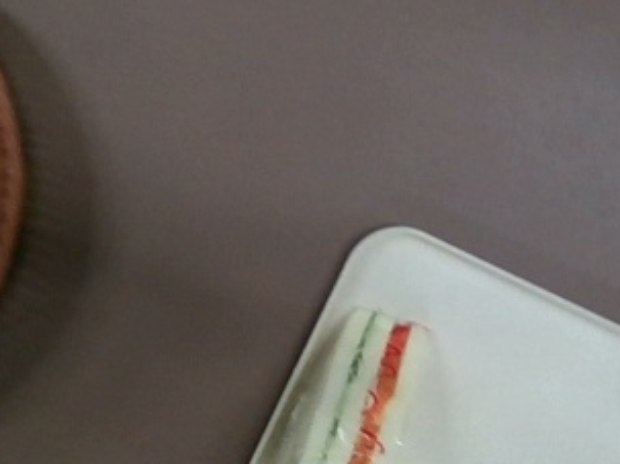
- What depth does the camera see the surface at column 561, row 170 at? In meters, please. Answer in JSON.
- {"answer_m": 0.472}
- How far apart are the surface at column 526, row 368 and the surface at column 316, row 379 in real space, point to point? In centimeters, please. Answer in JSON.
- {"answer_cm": 13.0}
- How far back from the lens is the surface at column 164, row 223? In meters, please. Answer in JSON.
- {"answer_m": 0.494}
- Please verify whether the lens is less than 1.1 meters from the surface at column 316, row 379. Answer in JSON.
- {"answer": true}
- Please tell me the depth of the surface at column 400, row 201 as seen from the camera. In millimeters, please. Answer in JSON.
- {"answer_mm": 481}
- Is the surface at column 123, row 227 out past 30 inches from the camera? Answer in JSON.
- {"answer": false}
